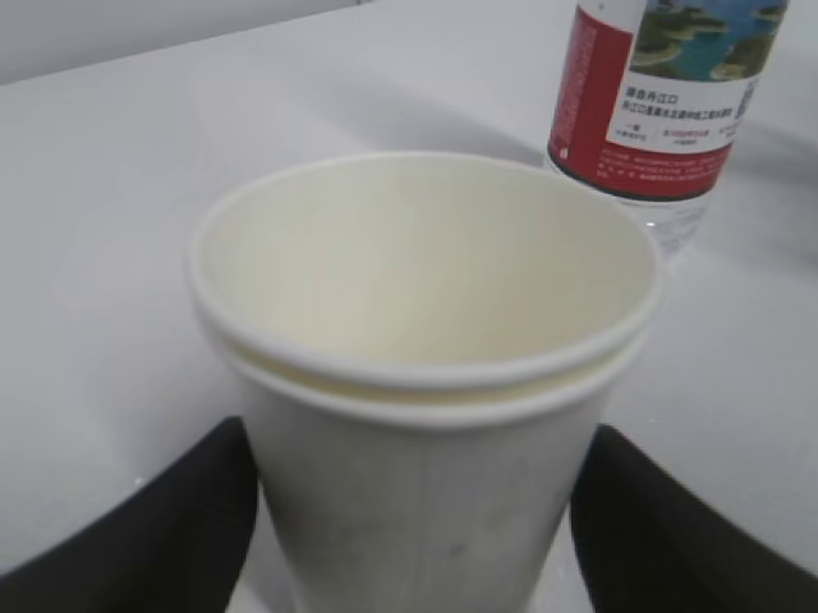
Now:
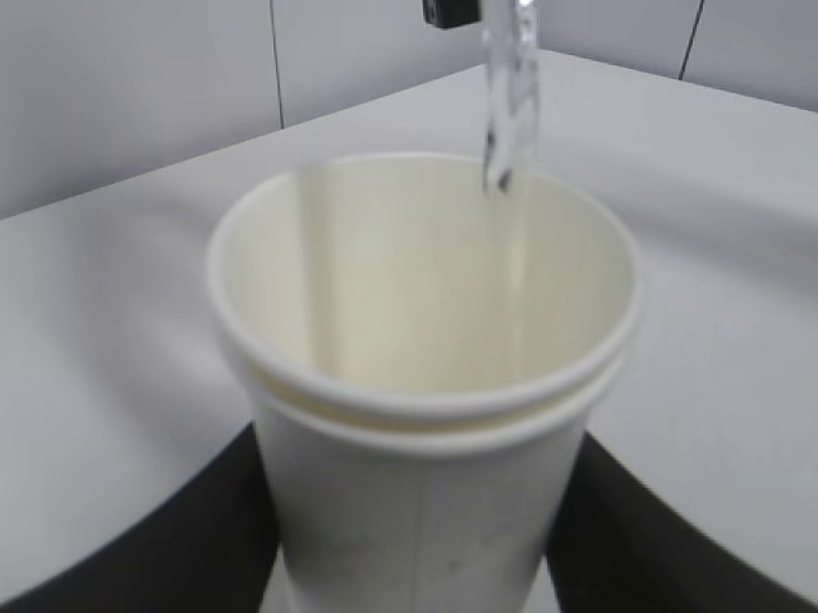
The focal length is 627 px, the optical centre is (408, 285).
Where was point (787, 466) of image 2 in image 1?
out of view
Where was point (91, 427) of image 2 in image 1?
[168, 268]
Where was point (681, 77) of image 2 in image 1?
out of view
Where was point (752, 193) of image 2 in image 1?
out of view
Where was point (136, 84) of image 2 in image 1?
out of view
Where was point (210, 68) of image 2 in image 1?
out of view
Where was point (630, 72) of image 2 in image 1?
out of view
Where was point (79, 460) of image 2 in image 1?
[156, 298]
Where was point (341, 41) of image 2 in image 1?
out of view
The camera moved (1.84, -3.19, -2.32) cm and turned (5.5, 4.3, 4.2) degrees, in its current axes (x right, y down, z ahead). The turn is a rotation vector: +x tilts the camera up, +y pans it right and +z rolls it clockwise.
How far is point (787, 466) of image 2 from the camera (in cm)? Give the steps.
Same point in image 1: out of view, so can't triangulate
Estimated depth: about 23.8 cm
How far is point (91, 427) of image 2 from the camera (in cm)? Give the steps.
Same point in image 1: (168, 268)
Lens distortion: small
Corrected for the turn = (168, 268) rotated by (-5.5, -4.3, -4.2) degrees = (113, 349)
Parallax in y = 349 - 427 = -78 px
Pixels from centre = 349 - 285 = 64 px
Depth = (focal length * move down - pixels from centre * move ahead) / parallax = (627 * (-3.19) - 64 * (-2.32)) / (-78) = (-2000.13 - (-148.48)) / (-78) = -1851.65 / (-78) = 23.7 cm
